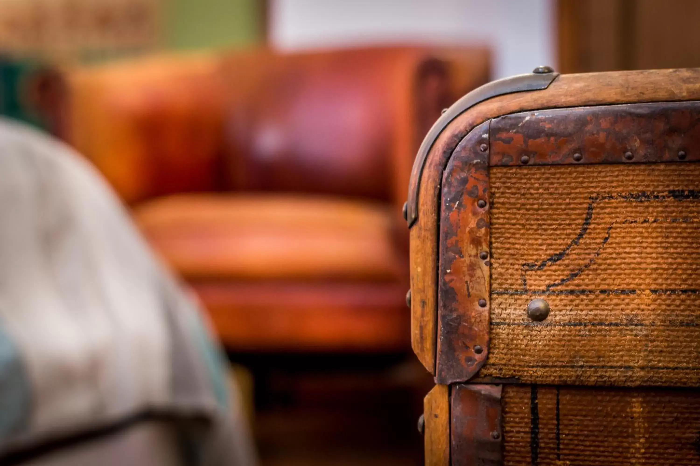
distance camera the armchair backrest
(Unit: cm) Tell me briefly. Answer: Somewhere near 228 centimetres.
Give an estimate of the overall length of the armchair backrest. (Unit: cm) Answer in a sentence. Answer: It measures roughly 86 centimetres.
Give me the range from the camera to the armchair seat cushion. (Unit: cm) Tell me briefly. Answer: About 185 centimetres.
